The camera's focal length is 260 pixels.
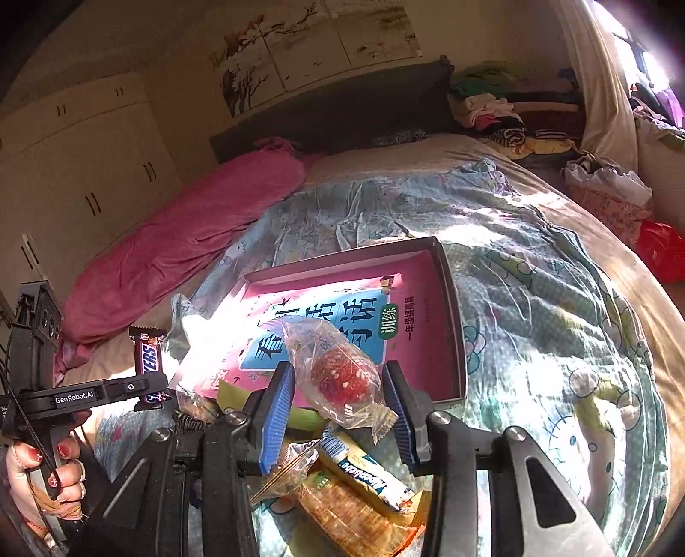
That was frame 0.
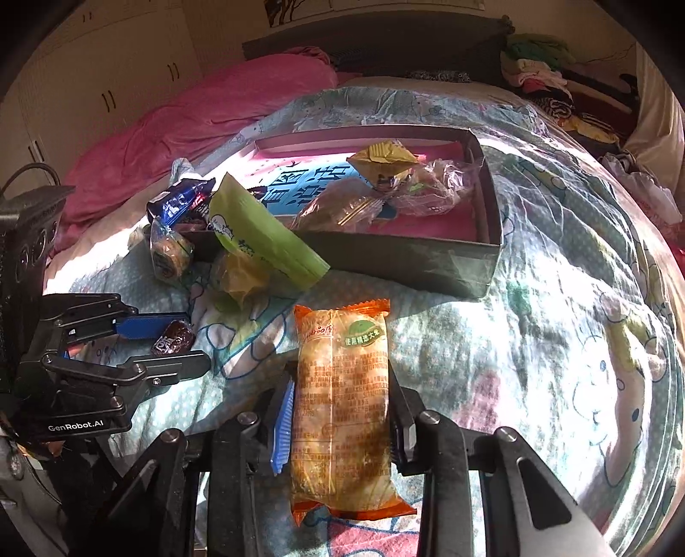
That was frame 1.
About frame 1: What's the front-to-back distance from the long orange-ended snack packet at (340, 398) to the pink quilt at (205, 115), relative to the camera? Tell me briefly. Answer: Something like 420 mm.
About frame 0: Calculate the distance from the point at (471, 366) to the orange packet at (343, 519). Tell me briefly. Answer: Approximately 151 mm.
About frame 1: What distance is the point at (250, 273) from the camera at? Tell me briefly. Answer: Maybe 149 mm.
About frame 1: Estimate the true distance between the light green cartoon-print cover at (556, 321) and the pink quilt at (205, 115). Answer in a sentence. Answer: It's about 812 mm.
